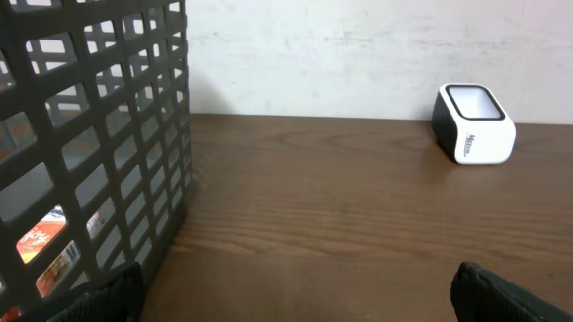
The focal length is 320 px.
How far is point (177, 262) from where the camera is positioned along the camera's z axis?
1.022 feet

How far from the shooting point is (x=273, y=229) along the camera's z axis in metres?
0.351

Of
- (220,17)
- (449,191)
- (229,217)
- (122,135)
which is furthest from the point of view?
(220,17)

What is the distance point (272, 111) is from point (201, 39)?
0.577 ft

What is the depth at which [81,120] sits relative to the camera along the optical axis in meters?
0.161

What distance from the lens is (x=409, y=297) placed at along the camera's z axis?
0.276 metres

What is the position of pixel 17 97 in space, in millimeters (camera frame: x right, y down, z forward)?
(-101, -24, 123)

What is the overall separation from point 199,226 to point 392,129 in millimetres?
381

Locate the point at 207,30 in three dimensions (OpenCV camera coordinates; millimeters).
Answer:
(-133, -221, 550)

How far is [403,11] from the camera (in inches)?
20.44

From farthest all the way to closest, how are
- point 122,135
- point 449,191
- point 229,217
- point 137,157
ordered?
point 449,191 → point 229,217 → point 137,157 → point 122,135

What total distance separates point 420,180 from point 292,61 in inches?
11.74

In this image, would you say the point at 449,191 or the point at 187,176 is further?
the point at 449,191

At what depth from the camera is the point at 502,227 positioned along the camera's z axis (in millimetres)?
351

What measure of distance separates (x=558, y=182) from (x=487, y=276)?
481 mm

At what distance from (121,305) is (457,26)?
23.98 inches

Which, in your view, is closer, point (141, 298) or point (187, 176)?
point (141, 298)

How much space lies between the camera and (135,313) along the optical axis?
3.64 inches

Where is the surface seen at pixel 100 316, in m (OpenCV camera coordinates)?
(-0.044, 0.037, 0.077)

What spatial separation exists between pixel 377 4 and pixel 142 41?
0.425m

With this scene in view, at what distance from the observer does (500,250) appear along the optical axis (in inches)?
12.68

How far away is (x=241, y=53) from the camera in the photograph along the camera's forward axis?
566 mm

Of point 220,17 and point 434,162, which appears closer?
point 434,162
